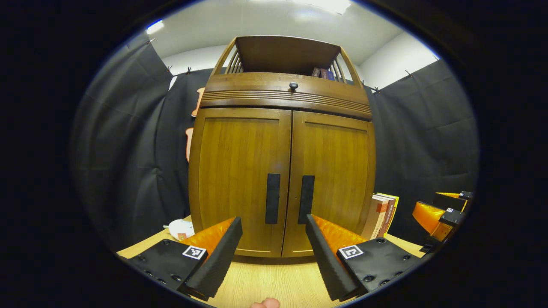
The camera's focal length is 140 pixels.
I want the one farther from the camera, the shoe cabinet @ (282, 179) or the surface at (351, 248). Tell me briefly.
The shoe cabinet @ (282, 179), by depth.
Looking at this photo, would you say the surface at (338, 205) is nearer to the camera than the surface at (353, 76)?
yes
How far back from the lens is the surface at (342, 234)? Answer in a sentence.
The surface at (342, 234) sits about 0.091 m away.
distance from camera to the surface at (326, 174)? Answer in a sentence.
It's 0.350 m away.
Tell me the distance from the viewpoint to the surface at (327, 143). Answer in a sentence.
I'd say 0.353 m.
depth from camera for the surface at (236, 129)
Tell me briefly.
About 0.347 m.
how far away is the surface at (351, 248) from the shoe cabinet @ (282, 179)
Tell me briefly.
approx 0.282 m
